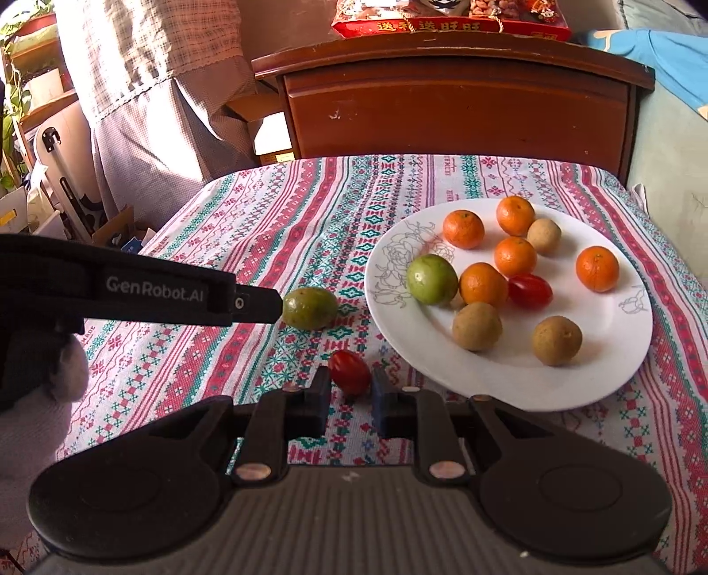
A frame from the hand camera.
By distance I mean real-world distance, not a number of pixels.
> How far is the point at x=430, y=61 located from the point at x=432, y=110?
I get 2.4 inches.
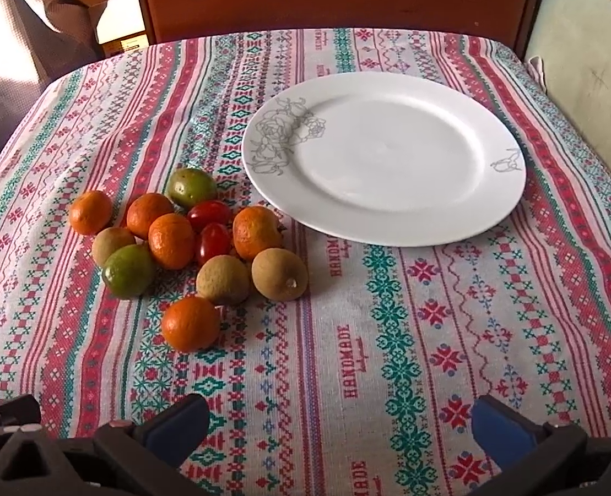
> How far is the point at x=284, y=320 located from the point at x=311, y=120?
I get 6.9 inches.
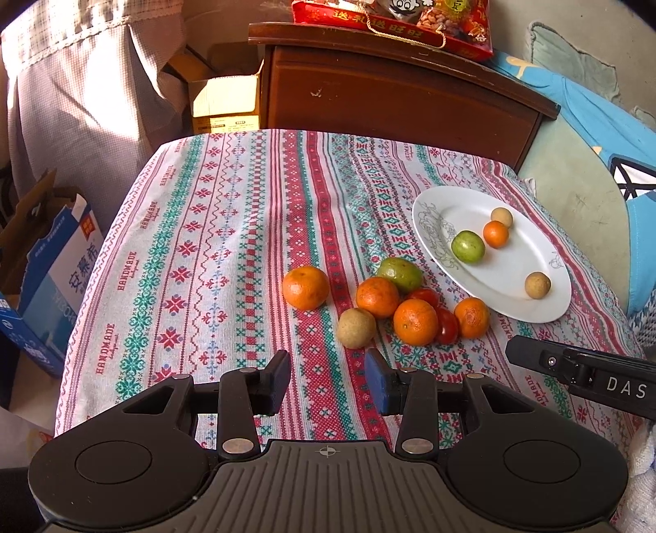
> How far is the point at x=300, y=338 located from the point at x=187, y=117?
I get 20.2 inches.
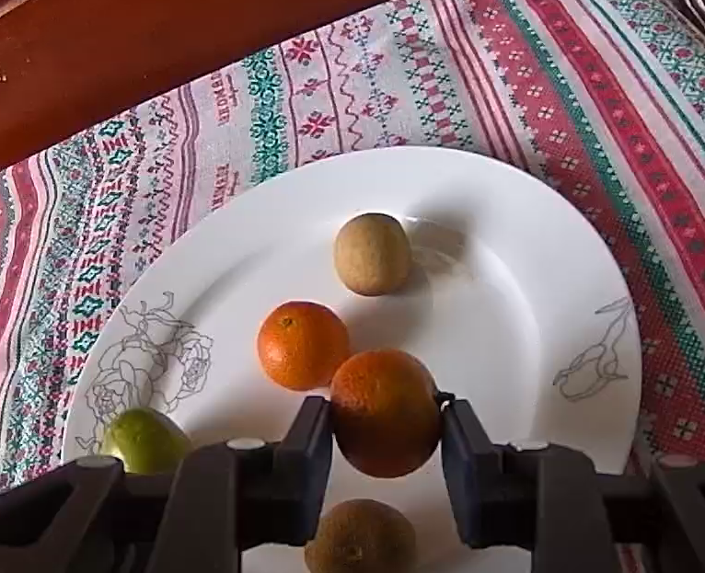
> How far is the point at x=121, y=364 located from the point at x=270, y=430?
I get 2.9 inches.
